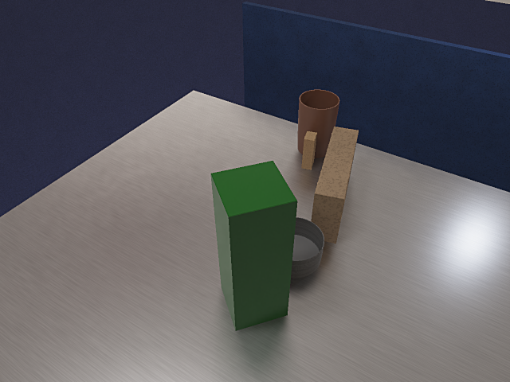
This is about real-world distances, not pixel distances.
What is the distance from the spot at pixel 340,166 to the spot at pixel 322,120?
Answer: 17 centimetres.
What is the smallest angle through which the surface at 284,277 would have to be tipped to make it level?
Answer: 90 degrees.
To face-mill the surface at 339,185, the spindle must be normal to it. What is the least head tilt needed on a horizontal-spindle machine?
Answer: 90 degrees.
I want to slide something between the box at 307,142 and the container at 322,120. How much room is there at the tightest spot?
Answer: 1 centimetre.
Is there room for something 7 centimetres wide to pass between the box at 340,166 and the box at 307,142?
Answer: No.
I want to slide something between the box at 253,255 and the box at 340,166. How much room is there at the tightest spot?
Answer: 11 centimetres.
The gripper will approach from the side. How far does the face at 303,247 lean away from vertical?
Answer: 90 degrees.
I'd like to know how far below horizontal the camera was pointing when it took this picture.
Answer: 41 degrees.
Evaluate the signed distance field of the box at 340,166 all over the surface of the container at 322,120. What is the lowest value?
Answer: 4 centimetres.
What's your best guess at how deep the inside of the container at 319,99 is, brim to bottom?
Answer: 13 centimetres.
